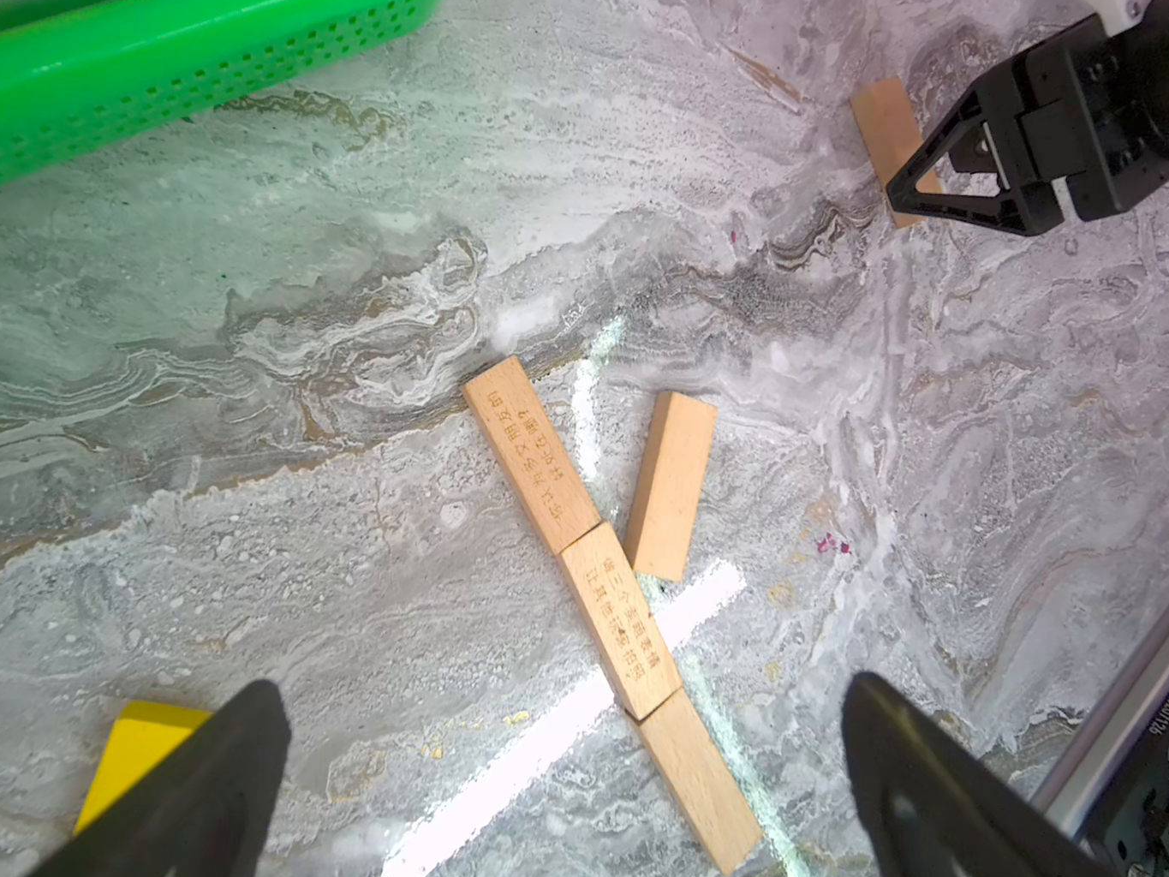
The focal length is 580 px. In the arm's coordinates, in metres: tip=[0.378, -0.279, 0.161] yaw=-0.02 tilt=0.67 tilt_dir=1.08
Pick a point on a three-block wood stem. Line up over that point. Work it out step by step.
Three-block wood stem: at (616, 618)
Going straight down, the gripper lands at: (445, 553)
Error right in the picture ~ 0.069 m
Error up in the picture ~ -0.027 m
Picture right, in the arm's axes = (cos(yaw), sin(yaw)) = (cos(-0.02), sin(-0.02)) = (1.000, -0.020)
Picture up, in the arm's axes = (-sin(yaw), cos(yaw)) = (0.020, 1.000)
Move = error right * picture right + error up * picture up = 0.069 * (1.000, -0.020) + (-0.027) * (0.020, 1.000) = (0.068, -0.028) m
Goal = tip + move = (0.378, -0.279) + (0.068, -0.028) = (0.446, -0.307) m
Distance to move = sqrt(0.068**2 + (-0.028)**2) = 0.074 m
Lined up before the move (within 0.02 m)? 0.074 >= 0.02, so no
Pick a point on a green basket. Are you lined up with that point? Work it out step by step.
Green basket: at (107, 84)
Going straight down, the gripper lands at: (445, 553)
Error right in the picture ~ -0.088 m
Error up in the picture ~ 0.114 m
Picture right, in the arm's axes = (cos(yaw), sin(yaw)) = (cos(-0.02), sin(-0.02)) = (1.000, -0.020)
Picture up, in the arm's axes = (-sin(yaw), cos(yaw)) = (0.020, 1.000)
Move = error right * picture right + error up * picture up = -0.088 * (1.000, -0.020) + 0.114 * (0.020, 1.000) = (-0.086, 0.116) m
Goal = tip + move = (0.378, -0.279) + (-0.086, 0.116) = (0.292, -0.163) m
Distance to move = sqrt((-0.086)**2 + 0.116**2) = 0.144 m
Lined up (within 0.02 m)? 0.144 >= 0.02, so no
